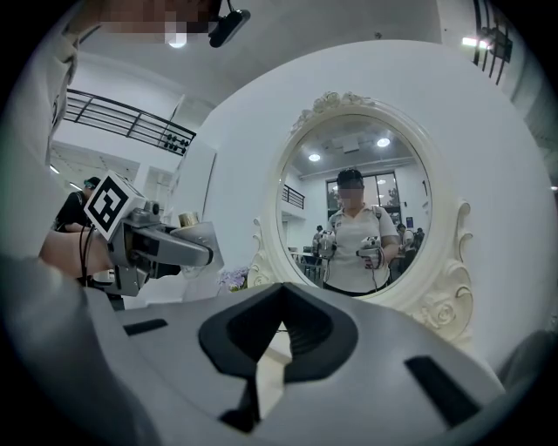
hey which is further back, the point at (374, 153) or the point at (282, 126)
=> the point at (282, 126)
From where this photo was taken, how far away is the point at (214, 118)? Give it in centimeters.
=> 144.8 cm
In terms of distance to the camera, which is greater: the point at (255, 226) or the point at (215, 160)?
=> the point at (215, 160)
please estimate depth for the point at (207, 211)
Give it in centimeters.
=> 83.2 cm
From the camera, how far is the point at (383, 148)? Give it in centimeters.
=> 26.0 cm
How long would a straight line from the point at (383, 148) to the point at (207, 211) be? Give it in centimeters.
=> 96.4 cm
